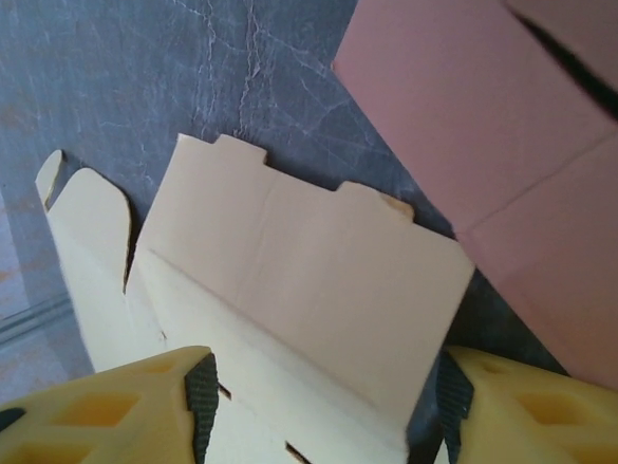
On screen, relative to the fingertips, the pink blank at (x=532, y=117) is higher.
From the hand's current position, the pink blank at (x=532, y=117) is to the right.
